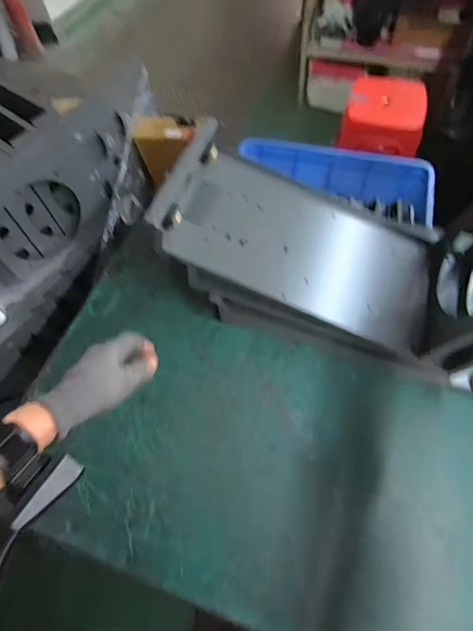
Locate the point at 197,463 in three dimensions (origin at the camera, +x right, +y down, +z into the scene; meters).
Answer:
(-0.062, 0.234, 0.605)

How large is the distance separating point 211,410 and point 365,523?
0.283m

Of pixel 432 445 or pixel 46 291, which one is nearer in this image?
pixel 432 445

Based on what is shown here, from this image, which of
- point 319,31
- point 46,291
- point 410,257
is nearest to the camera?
point 410,257

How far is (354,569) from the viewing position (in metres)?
0.523

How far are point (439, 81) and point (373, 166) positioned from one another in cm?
128.3

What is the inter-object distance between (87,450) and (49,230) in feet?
2.010

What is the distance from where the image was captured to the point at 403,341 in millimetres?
662

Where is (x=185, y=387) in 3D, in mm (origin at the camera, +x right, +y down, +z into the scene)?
(-88, 125, 660)

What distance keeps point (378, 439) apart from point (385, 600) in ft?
0.692

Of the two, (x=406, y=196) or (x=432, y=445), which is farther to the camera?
(x=406, y=196)

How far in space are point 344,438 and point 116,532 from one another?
0.375 metres

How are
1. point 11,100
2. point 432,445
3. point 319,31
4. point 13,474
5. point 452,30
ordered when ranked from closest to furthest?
point 13,474 < point 432,445 < point 11,100 < point 452,30 < point 319,31

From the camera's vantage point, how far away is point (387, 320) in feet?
2.233

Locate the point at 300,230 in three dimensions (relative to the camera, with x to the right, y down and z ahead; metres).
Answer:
(0.121, -0.159, 0.714)

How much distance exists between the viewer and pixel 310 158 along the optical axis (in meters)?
1.323

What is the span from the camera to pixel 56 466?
1.158 feet

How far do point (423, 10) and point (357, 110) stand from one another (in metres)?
0.841

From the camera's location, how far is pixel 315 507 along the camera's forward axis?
1.844 ft

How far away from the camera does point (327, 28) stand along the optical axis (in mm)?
2068

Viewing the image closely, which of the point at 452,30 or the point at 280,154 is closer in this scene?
the point at 280,154

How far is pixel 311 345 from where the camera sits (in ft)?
2.276

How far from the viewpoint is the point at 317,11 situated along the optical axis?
2.055m
